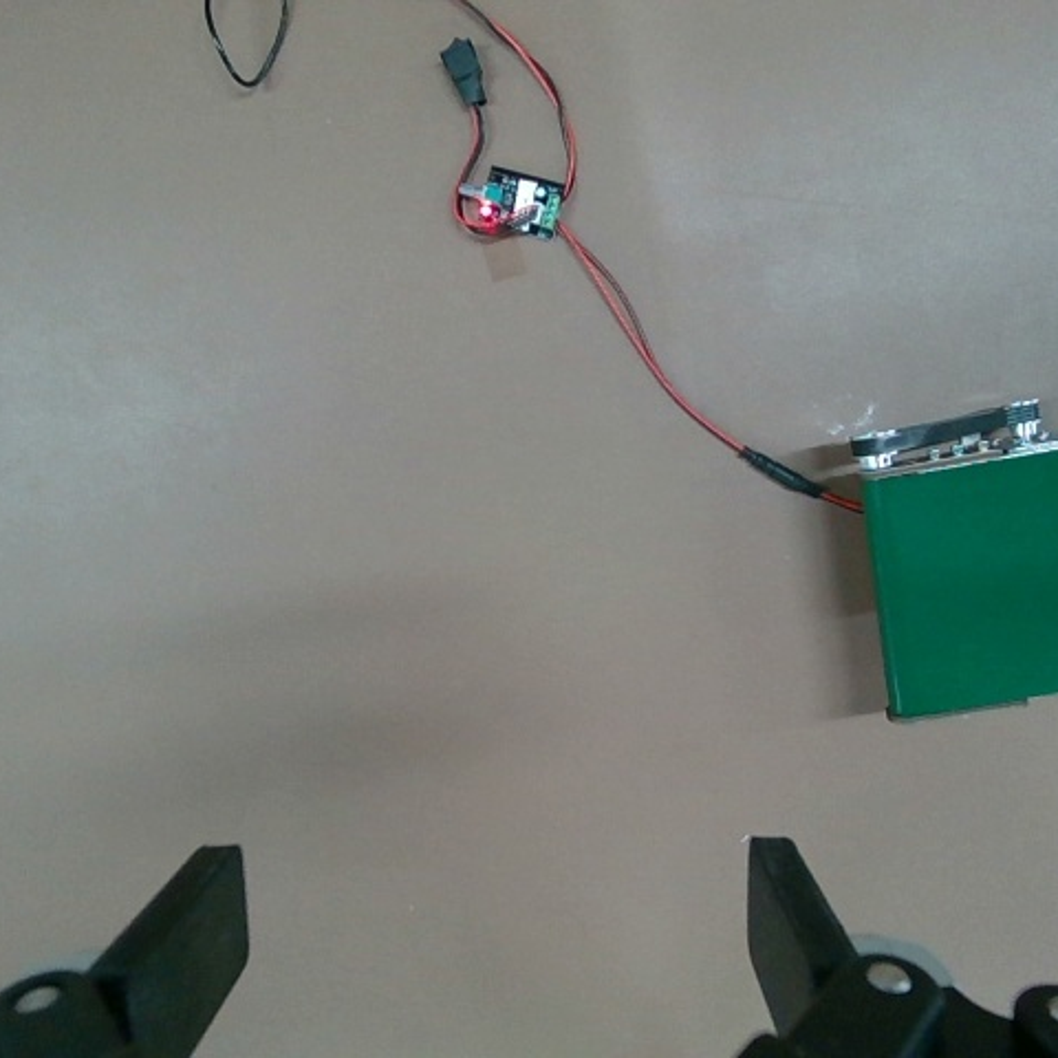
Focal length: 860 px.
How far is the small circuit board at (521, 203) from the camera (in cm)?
54.0
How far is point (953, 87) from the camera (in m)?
0.53
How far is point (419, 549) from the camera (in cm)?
58.8
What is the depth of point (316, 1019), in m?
0.65
